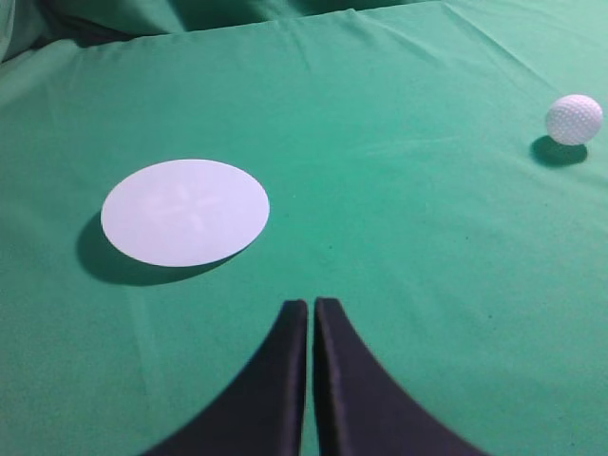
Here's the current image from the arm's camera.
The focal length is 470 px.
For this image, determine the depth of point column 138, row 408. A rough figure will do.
Looking through the camera, point column 138, row 408 is about 23 cm away.
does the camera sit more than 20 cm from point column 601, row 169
Yes
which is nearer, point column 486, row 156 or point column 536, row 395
In this photo, of point column 486, row 156 and point column 536, row 395, the one closer to the camera is point column 536, row 395.
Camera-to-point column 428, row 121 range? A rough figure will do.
Judging by eye, point column 428, row 121 is 43 cm from the camera.
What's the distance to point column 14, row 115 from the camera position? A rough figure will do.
Measured from the camera, point column 14, row 115 is 48 cm away.
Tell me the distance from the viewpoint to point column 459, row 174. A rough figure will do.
The camera sees point column 459, row 174 at a depth of 37 cm.
